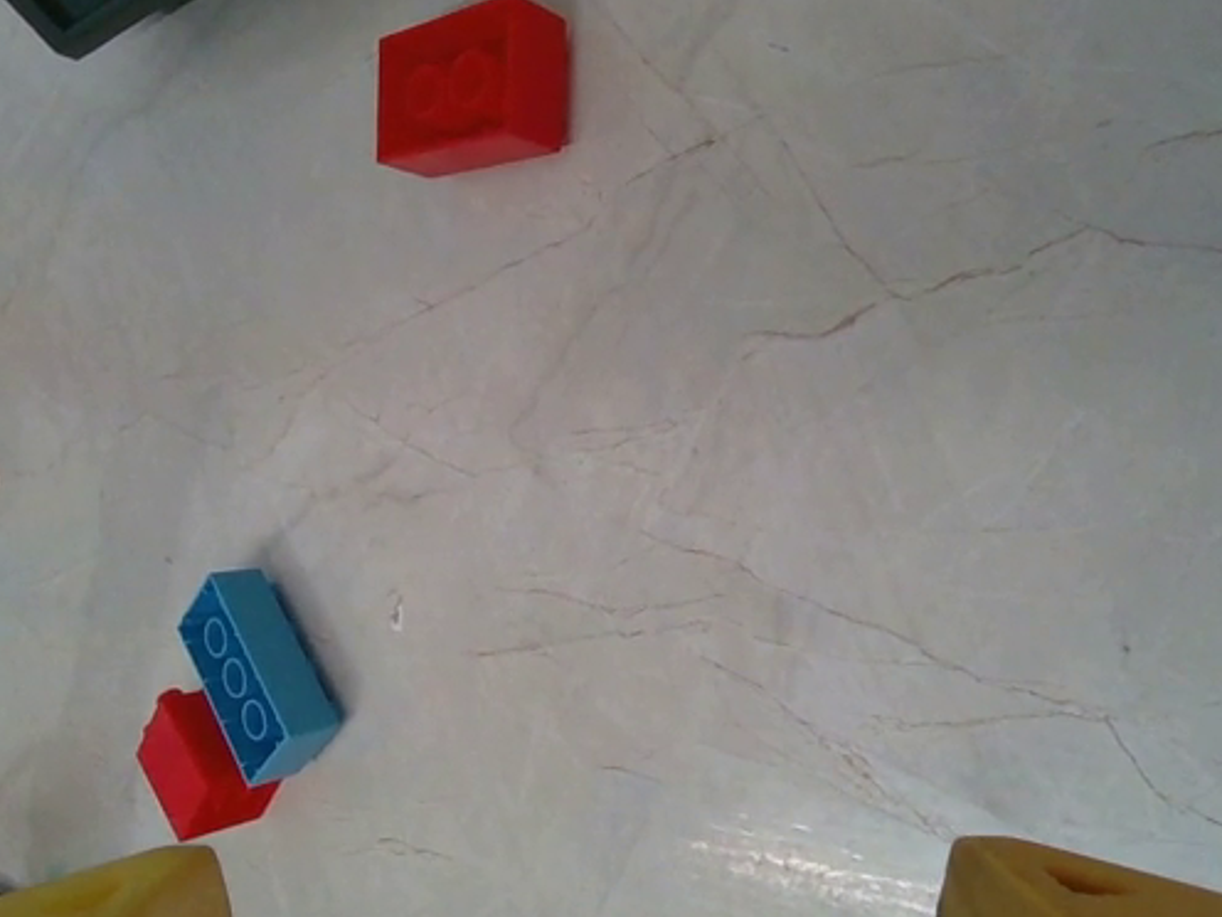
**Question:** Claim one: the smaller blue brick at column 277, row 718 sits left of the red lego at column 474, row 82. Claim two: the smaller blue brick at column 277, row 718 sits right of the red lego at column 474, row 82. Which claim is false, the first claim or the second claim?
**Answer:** The second claim

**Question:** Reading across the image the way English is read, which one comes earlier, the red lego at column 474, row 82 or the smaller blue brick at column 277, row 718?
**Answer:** The smaller blue brick

